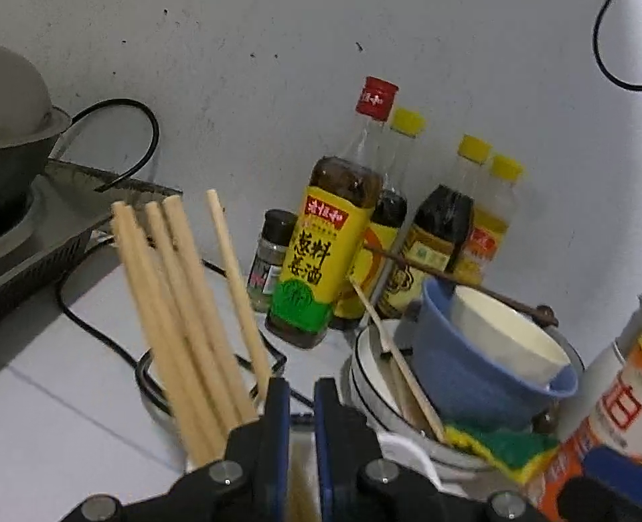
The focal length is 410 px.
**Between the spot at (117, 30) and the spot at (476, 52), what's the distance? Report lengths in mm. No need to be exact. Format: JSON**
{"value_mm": 429}

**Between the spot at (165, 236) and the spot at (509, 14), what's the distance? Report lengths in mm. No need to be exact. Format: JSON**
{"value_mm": 475}

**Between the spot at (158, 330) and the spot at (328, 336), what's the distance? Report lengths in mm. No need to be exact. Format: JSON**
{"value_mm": 343}

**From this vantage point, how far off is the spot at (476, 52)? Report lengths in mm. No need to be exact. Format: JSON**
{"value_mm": 410}

